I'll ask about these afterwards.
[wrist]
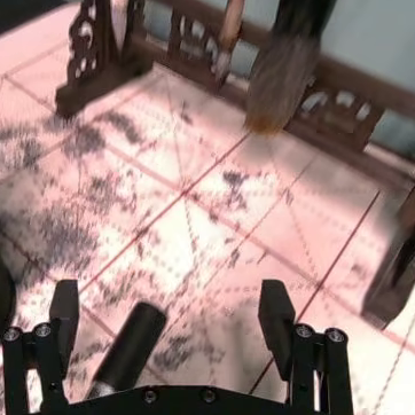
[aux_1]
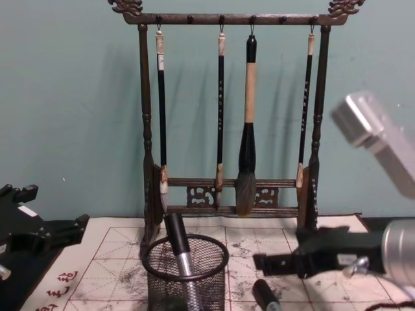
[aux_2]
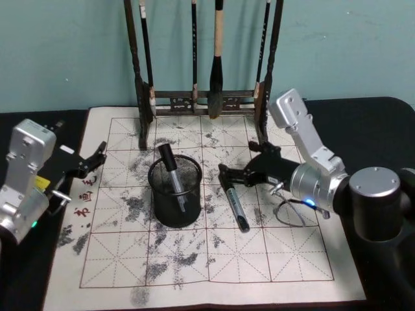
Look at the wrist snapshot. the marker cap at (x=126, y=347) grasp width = 0.7 inches
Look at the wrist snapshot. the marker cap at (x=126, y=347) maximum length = 1.7 inches
